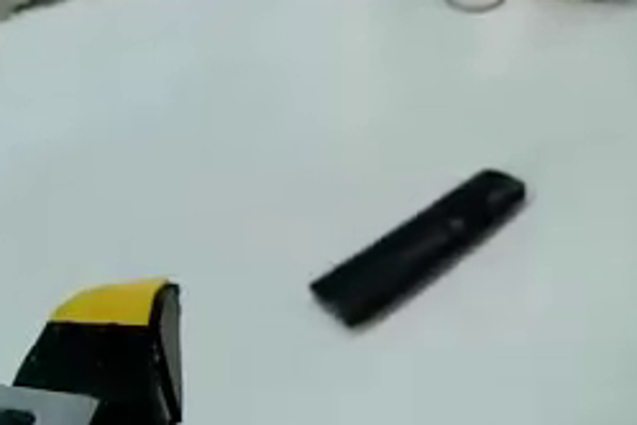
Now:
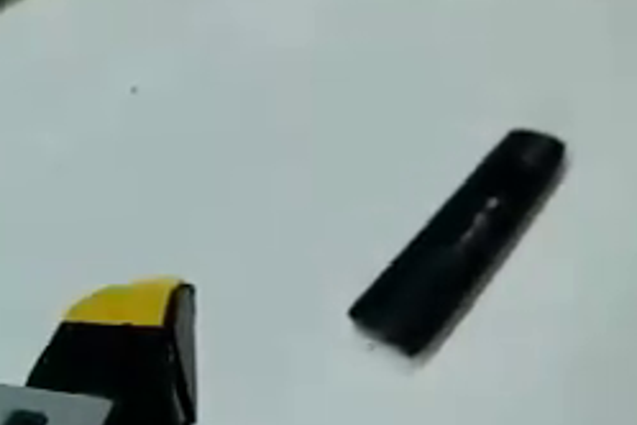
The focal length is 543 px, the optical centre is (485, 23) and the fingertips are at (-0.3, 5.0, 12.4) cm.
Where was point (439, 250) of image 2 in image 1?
[395, 253]
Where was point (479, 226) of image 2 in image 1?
[437, 240]
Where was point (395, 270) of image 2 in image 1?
[356, 260]
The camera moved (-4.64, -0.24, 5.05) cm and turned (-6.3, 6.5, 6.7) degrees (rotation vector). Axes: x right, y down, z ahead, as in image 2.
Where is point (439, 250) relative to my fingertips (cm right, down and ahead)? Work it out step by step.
Same point in image 1: (395, 253)
Lens distortion: significant, but it mostly cancels in the depth
Corrected for the turn = (395, 253) rotated by (6.3, -6.5, -6.7) degrees = (359, 202)
Parallax in x = 359 − 439 = -80 px
Pixels from centre = 359 − 485 = -126 px
Depth = (focal length × move right − pixels from centre × move ahead) ÷ parallax = (543 × (-4.64) − (-126) × 5.05) ÷ (-80) = (-2519.52 − (-636.3)) ÷ (-80) = -1883.22 ÷ (-80) = 23.5 cm
Right of the camera ≈ -2.1 cm
Down from the camera ≈ 10.4 cm
From the fingertips = (right, down, depth) − fingertips = (-2.1, 10.4, 23.5) − (-0.3, 5.0, 12.4) = (-1.8, 5.4, 11.1) cm
Between the fingers? no
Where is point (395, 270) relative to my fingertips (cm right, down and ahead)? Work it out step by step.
Same point in image 1: (356, 260)
Lens distortion: significant, but it mostly cancels in the depth
Corrected for the turn = (356, 260) rotated by (6.3, -6.5, -6.7) degrees = (321, 215)
Parallax in x = 321 − 395 = -74 px
Pixels from centre = 321 − 485 = -164 px
Depth = (focal length × move right − pixels from centre × move ahead) ÷ parallax = (543 × (-4.64) − (-164) × 5.05) ÷ (-74) = (-2519.52 − (-828.2)) ÷ (-74) = -1691.32 ÷ (-74) = 22.9 cm
Right of the camera ≈ -4.1 cm
Down from the camera ≈ 11.2 cm
From the fingertips = (right, down, depth) − fingertips = (-4.1, 11.2, 22.9) − (-0.3, 5.0, 12.4) = (-3.8, 6.2, 10.5) cm
Between the fingers? no
